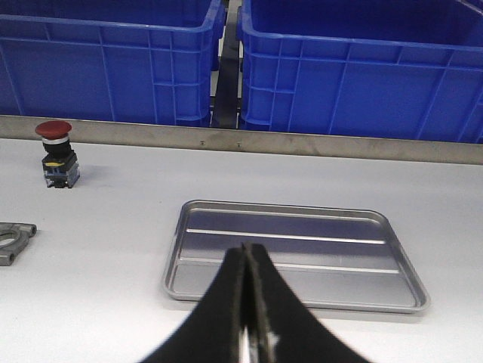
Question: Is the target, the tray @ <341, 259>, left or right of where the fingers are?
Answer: right

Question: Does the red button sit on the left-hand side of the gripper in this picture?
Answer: yes

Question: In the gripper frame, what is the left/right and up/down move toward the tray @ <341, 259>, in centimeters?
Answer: right by 9.9 centimetres / down by 14.3 centimetres

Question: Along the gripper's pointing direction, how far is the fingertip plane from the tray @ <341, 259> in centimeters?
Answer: 22.6 centimetres

